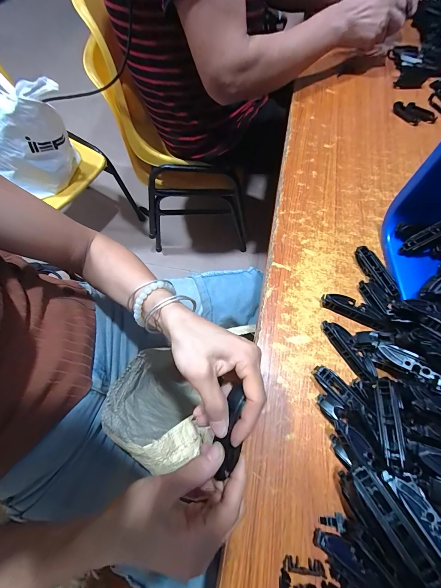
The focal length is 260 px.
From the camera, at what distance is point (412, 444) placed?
0.726 ft

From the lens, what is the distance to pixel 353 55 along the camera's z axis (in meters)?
0.551

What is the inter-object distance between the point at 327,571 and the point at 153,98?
0.786 metres

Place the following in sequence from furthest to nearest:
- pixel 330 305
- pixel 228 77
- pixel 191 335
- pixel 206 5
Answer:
pixel 228 77 → pixel 206 5 → pixel 330 305 → pixel 191 335

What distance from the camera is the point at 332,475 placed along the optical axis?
263 mm

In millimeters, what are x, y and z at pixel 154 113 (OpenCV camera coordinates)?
(-150, -412, 601)

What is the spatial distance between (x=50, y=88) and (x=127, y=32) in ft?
0.712

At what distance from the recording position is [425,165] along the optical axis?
0.954 feet

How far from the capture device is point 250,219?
3.817 ft

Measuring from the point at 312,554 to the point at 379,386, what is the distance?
0.533 feet

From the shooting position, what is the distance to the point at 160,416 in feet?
1.529

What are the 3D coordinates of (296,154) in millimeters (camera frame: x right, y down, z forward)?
(130, -238, 449)

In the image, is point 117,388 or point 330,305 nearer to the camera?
point 330,305

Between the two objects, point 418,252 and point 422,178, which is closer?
point 422,178

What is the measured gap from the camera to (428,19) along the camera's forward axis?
600 mm

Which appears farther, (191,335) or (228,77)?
(228,77)

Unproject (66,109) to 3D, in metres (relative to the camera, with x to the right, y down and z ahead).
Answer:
(-0.502, -0.604, 0.862)

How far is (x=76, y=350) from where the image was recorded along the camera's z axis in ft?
1.073

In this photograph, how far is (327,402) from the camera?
0.277 m

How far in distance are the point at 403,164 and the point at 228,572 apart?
59.6 centimetres

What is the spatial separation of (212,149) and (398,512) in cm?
71.7

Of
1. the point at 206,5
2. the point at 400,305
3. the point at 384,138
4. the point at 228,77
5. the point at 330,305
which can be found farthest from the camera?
the point at 384,138

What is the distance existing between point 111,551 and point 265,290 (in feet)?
0.920
